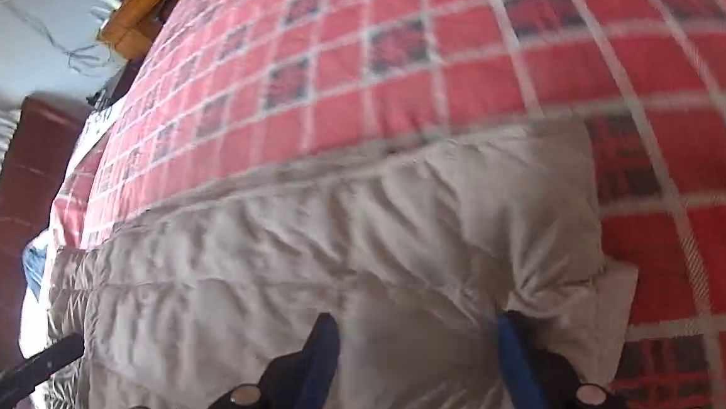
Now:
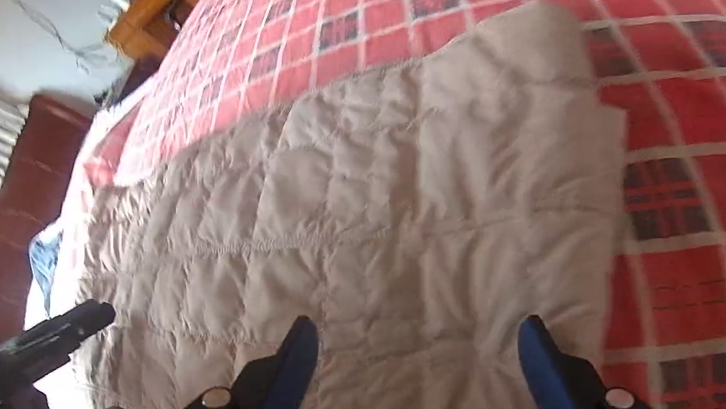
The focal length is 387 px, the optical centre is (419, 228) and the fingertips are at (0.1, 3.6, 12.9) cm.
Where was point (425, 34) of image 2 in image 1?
[382, 103]
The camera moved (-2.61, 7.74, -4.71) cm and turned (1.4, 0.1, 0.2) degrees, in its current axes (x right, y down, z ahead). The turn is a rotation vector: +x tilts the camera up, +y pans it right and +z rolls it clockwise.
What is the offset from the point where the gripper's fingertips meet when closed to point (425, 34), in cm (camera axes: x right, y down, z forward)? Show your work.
Match in image 1: (382, 103)
Lens distortion: too large to triangulate
Depth by eye ≈ 26.4 cm
Right of the camera ≈ 0.4 cm
Down from the camera ≈ -14.5 cm
Offset = (right, down, depth) − fingertips = (0.4, -14.5, 26.4) − (0.1, 3.6, 12.9) = (0.3, -18.1, 13.5) cm
If I closed now, would that point be between the fingertips? no
